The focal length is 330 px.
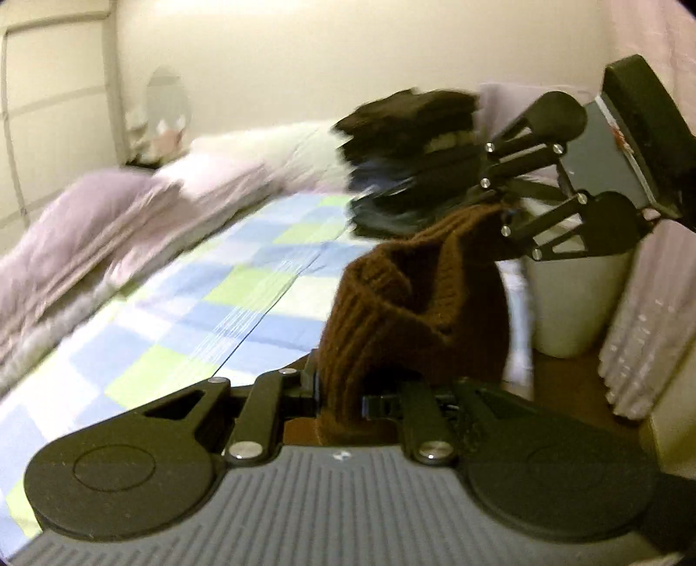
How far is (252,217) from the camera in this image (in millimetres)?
1025

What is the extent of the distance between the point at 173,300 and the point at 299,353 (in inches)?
13.37

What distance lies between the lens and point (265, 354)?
1.497 ft

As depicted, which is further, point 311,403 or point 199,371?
point 199,371

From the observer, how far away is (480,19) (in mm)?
860

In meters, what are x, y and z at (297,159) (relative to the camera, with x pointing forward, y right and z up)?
(1.216, -0.175, 0.466)

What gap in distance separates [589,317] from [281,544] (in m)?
1.165

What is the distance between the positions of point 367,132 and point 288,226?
0.374 meters

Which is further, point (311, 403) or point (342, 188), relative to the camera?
point (342, 188)

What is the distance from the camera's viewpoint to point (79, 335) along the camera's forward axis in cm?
51.8

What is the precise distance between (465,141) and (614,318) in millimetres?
799

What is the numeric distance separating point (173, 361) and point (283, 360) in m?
0.187

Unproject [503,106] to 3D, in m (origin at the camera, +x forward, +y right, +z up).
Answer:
(0.824, 0.508, 0.539)

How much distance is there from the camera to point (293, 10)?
1091 mm

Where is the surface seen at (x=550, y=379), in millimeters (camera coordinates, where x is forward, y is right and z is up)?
(892, 708, -345)

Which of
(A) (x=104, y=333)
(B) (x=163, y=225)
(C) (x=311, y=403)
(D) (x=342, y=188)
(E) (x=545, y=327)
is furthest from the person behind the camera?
(D) (x=342, y=188)

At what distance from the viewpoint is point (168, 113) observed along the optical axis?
5.320ft

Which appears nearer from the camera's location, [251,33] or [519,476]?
[519,476]

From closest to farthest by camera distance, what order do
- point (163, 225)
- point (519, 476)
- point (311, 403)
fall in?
point (519, 476) → point (311, 403) → point (163, 225)

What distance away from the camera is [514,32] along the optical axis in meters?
0.831

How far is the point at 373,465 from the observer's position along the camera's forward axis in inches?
2.21

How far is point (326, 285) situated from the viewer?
2.006ft

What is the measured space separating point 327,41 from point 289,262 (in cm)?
106.9
